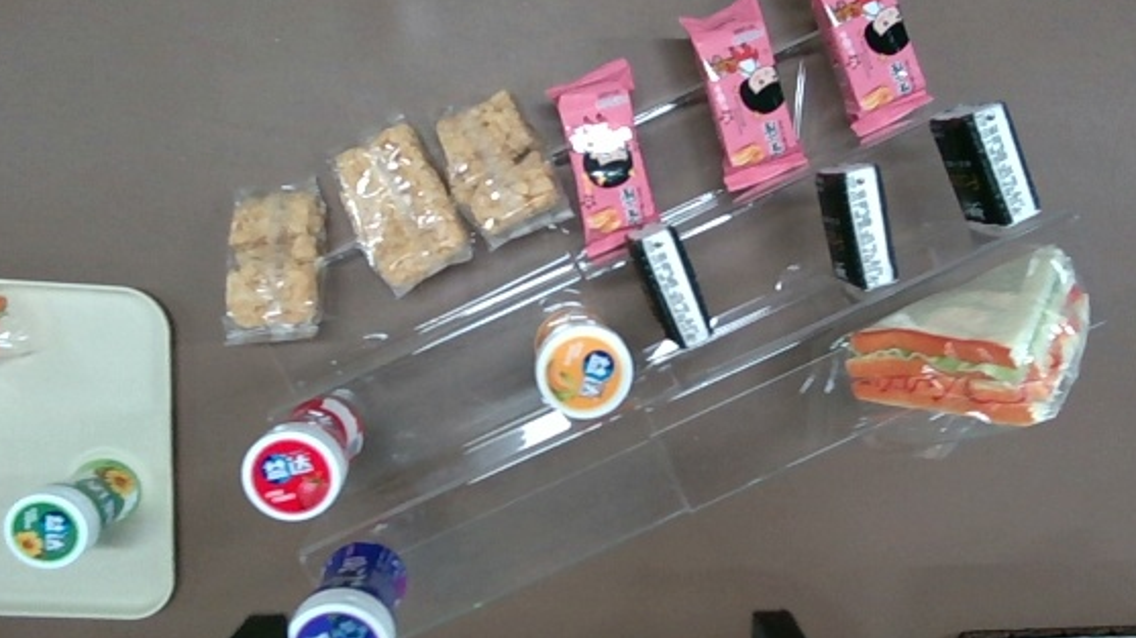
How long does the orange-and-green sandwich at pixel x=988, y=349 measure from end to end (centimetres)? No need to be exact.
Roughly 12 cm
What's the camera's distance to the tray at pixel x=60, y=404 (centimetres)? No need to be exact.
Roughly 60 cm
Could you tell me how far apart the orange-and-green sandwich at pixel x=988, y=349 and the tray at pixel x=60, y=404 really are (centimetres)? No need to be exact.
Roughly 64 cm
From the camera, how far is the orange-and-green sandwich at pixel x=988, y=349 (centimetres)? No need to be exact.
Roughly 38 cm
